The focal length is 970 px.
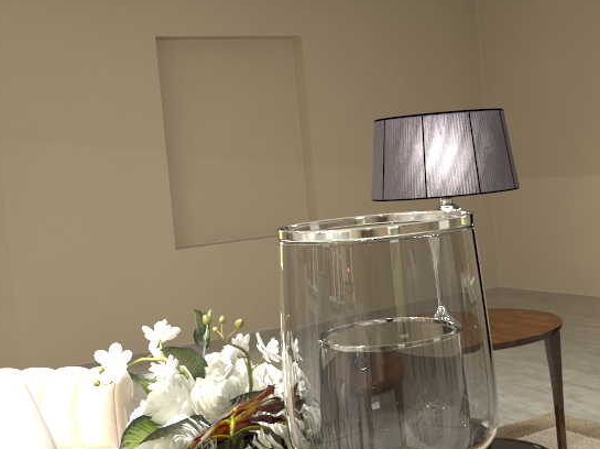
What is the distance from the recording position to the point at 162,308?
6178 mm

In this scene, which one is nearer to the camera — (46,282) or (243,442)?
(243,442)

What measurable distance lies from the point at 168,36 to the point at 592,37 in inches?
109

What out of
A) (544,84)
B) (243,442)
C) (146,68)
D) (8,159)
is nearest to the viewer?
(243,442)

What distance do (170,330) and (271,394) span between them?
269 mm

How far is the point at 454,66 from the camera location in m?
7.22

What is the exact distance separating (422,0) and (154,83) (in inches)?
85.2

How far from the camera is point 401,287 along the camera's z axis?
105 centimetres

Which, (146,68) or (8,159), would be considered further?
(146,68)

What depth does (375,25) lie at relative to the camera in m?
6.89

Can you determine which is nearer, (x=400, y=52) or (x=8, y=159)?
(x=8, y=159)

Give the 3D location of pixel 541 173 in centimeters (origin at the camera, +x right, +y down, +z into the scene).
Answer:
(173, -37, 689)

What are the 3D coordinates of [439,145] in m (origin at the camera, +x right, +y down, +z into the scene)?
(0.41, -0.23, 2.86)

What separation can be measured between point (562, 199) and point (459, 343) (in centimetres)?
590

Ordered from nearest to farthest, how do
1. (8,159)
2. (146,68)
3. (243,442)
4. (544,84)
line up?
(243,442)
(8,159)
(146,68)
(544,84)

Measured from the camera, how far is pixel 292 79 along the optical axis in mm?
6750

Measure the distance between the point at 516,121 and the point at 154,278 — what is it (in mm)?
2865

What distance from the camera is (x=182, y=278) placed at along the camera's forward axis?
20.5ft

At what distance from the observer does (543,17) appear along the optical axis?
6.69 m

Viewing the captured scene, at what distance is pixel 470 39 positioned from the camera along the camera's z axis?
7292 millimetres

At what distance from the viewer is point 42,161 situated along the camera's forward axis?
229 inches

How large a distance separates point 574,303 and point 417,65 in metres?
2.06

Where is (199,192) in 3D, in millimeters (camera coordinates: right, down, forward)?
(-649, -214, 6441)
